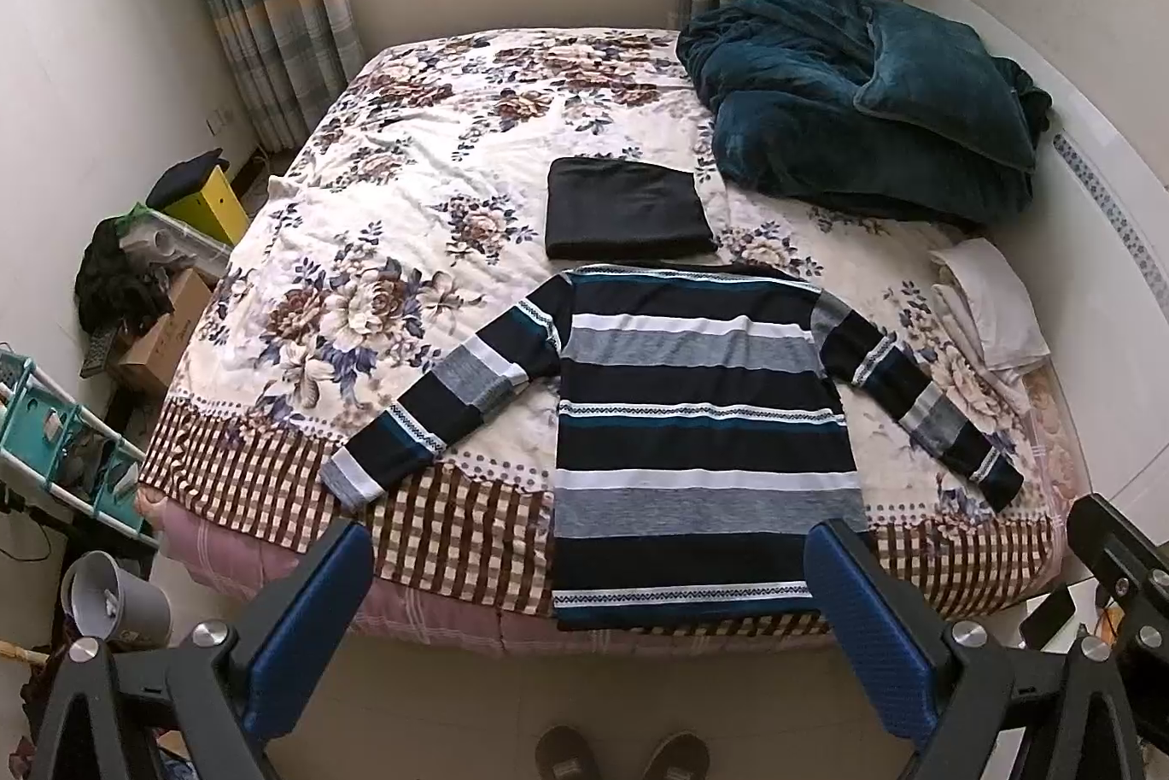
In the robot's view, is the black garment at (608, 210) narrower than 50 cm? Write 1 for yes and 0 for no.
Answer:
1
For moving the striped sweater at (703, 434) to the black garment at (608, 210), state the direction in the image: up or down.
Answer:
up
